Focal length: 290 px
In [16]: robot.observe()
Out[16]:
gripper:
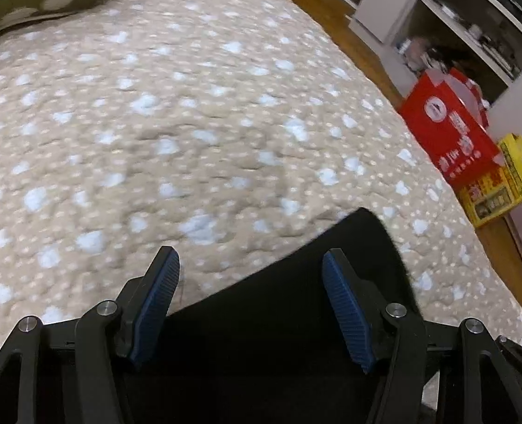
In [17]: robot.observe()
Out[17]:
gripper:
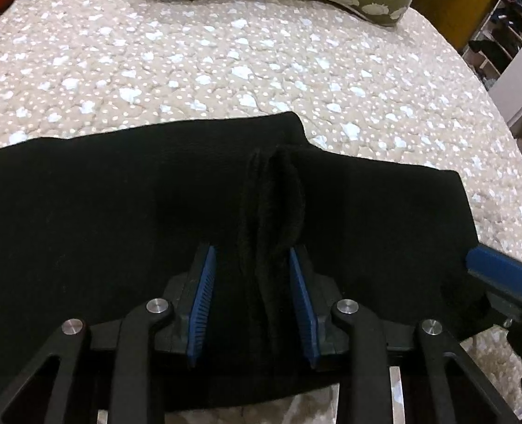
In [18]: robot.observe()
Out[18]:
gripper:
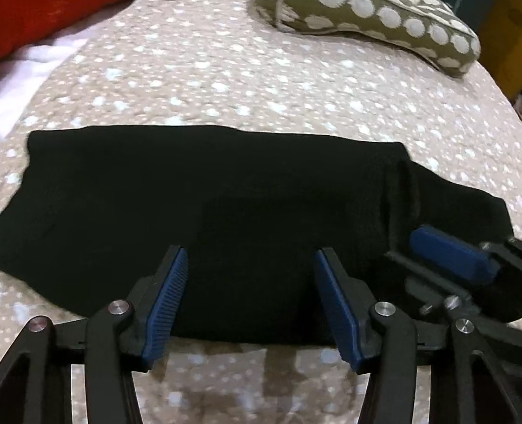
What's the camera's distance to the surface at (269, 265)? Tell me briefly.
Looks like 160 millimeters.
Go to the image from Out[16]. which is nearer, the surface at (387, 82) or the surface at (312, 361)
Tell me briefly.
Pretty sure it's the surface at (312, 361).
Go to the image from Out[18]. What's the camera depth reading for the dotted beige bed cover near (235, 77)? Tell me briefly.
It's about 266 millimeters away.
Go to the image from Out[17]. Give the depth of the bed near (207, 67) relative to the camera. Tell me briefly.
212 millimeters, roughly.
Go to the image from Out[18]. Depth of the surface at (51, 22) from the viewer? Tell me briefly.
Around 237 millimeters.
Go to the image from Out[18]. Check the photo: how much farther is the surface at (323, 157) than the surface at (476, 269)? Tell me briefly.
76 millimeters more distance.
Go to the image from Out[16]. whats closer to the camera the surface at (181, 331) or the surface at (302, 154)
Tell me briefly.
The surface at (181, 331).
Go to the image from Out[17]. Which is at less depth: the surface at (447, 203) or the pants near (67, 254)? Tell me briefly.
The nearer one is the pants near (67, 254).
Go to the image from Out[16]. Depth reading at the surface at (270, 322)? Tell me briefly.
119 millimeters, roughly.
